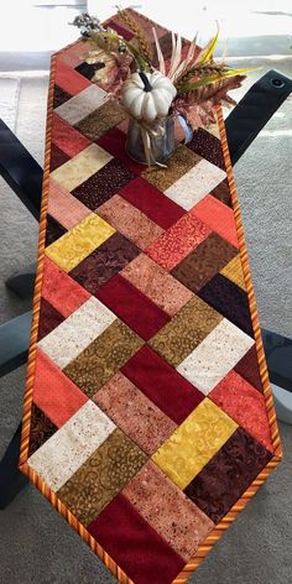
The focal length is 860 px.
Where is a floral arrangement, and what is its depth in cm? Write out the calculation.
Location: (162, 81)
Endpoints: (73, 24), (229, 105)
Size in pixels = sqrt((229 - 73)^2 + (105 - 24)^2) = 176 px
Real size ≈ 37.0 cm
Depth = focal length * real size / size in pixels = 860 * 37.0 / 176 = 180.8 cm
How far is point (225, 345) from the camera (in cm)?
167.5
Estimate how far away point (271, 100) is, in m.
2.06
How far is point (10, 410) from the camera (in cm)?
224.9
